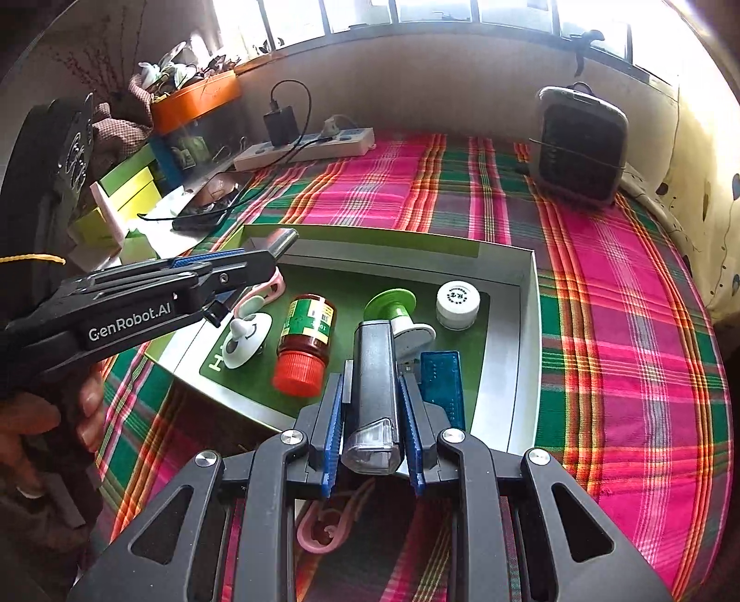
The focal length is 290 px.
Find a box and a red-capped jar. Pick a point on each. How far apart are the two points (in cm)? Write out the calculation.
Box: at (527, 334), depth: about 14.9 cm
Red-capped jar: at (303, 348), depth: about 15.1 cm
Difference in the image plane: about 12.9 cm
Depth difference = 15.1 - 14.9 = 0.2 cm
Distance = sqrt(difference in the image plane^2 + depth difference^2) = sqrt(12.9^2 + 0.2^2) = 12.9 cm
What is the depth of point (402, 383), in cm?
11.2
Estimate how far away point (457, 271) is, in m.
0.198
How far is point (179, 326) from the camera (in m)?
0.086
